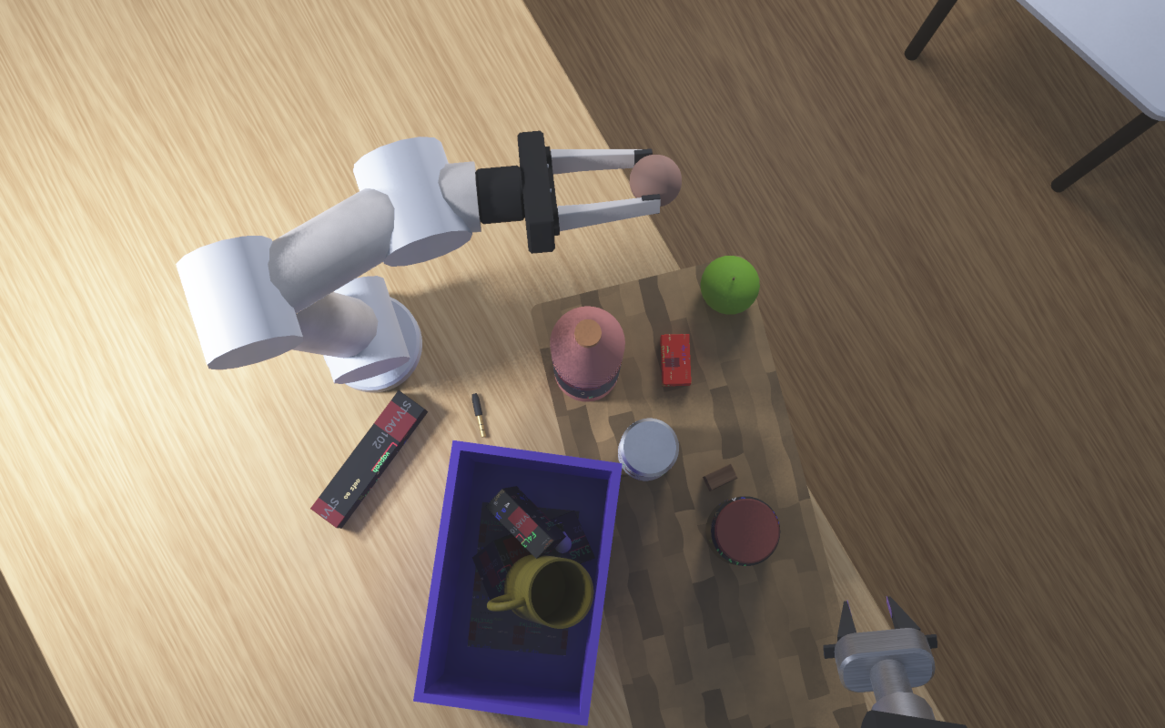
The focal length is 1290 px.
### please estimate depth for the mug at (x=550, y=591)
About 1.57 m.

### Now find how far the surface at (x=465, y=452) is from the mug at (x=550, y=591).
About 0.20 m.

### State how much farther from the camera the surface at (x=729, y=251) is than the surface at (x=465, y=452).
About 0.92 m.

